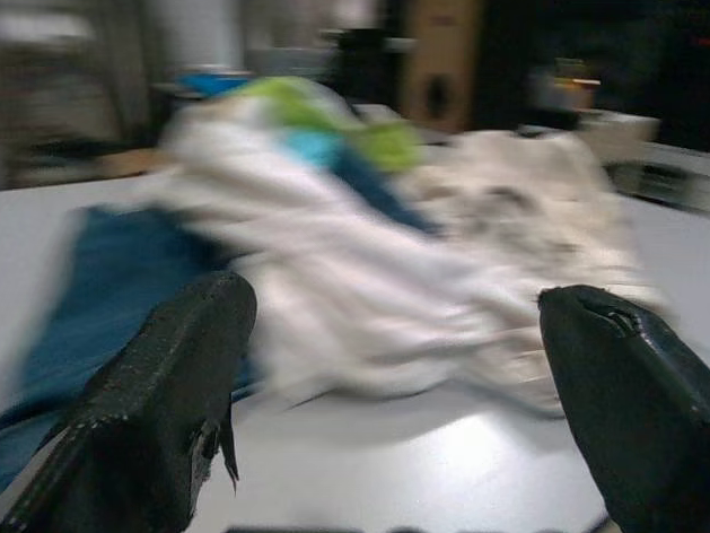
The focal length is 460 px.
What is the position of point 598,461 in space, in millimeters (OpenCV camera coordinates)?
(41, 33, 78)

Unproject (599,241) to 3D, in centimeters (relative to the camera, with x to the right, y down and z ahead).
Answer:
(24.5, -2.5, 46.0)

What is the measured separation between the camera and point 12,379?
0.28 meters

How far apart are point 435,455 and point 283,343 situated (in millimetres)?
100

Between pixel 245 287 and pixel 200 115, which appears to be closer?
pixel 245 287

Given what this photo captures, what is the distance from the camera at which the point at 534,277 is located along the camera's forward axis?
0.37 metres

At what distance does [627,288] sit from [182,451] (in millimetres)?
363

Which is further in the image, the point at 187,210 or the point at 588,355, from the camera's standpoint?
the point at 187,210

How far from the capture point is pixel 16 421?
213mm

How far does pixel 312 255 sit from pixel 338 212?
0.113 ft

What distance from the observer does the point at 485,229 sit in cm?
38.6

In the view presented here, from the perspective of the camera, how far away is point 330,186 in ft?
1.05

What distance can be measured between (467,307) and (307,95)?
25.9 centimetres

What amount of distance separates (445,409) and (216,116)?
0.890 ft

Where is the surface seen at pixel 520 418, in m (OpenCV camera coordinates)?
(0.096, 0.088, 0.266)

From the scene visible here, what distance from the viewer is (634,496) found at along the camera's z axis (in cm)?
6.9

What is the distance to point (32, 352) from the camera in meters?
0.28

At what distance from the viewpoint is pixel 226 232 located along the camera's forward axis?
32.7 cm

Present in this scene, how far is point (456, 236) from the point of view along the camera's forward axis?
1.252ft

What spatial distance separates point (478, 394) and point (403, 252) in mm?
98

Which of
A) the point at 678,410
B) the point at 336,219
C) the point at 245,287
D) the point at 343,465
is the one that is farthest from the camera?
the point at 336,219

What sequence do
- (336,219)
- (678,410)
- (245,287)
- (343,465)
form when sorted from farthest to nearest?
(336,219) > (343,465) > (245,287) > (678,410)

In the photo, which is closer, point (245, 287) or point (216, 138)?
point (245, 287)
